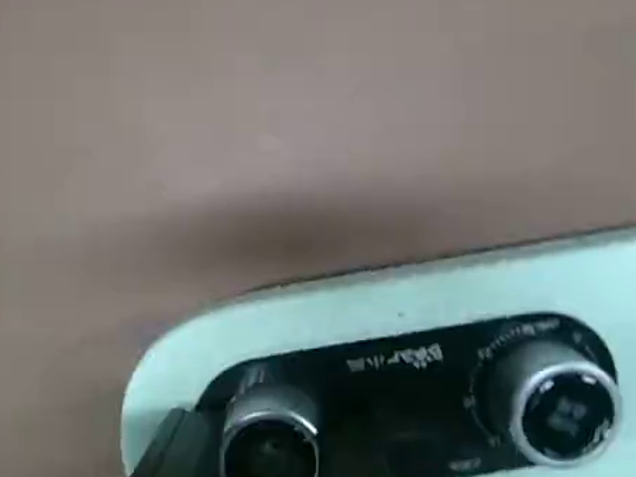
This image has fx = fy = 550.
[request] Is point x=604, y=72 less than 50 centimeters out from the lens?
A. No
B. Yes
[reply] B
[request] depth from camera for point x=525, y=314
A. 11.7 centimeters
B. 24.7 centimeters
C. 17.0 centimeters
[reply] C
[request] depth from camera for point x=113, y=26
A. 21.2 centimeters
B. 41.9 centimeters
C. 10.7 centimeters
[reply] A
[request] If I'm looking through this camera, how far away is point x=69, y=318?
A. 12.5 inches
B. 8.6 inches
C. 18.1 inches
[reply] B
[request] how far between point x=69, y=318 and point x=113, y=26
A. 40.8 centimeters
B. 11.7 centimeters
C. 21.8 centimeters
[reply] B
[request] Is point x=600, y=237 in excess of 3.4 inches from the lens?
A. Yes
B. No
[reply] A
